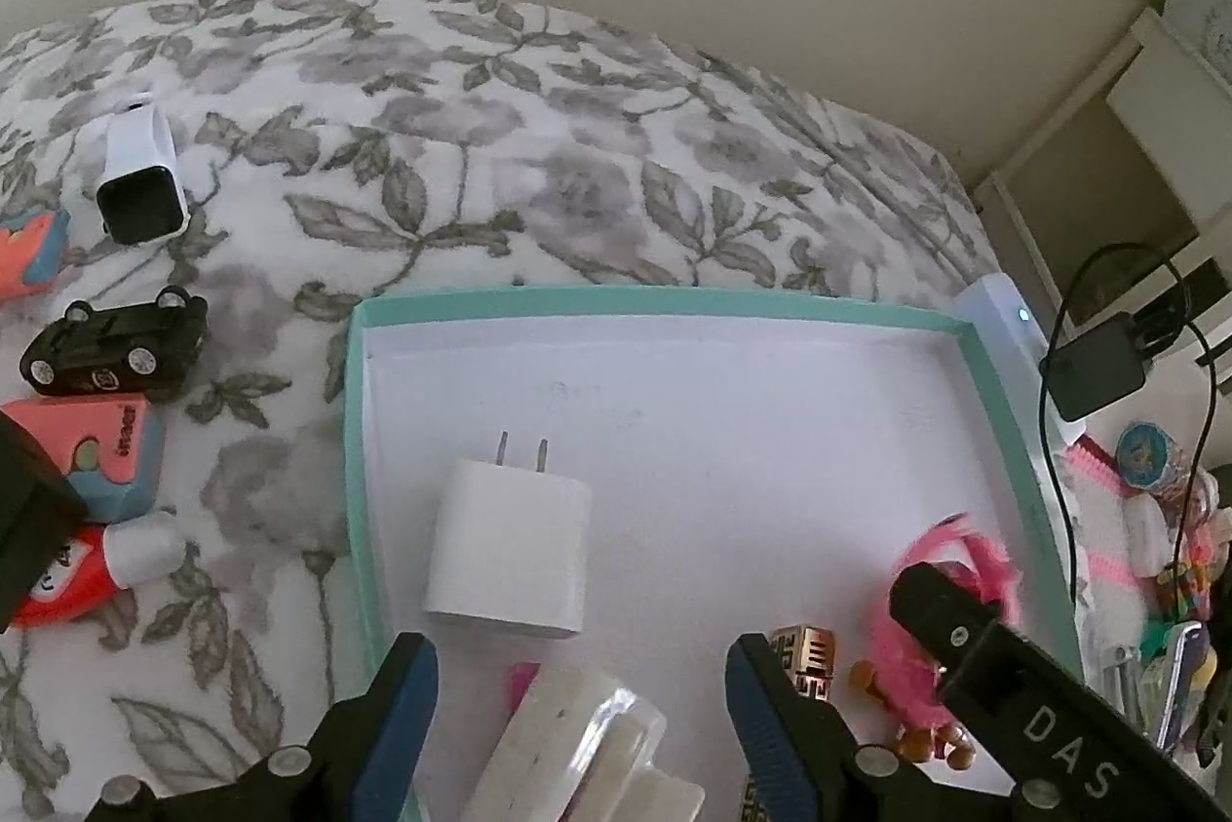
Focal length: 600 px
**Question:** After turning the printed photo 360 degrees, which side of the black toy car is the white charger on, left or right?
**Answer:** Right.

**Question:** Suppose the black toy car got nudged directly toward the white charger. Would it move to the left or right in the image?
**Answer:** Right.

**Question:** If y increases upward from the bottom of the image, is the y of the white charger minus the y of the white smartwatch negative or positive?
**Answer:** Negative.

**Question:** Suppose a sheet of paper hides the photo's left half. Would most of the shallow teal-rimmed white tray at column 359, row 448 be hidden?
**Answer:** Yes.

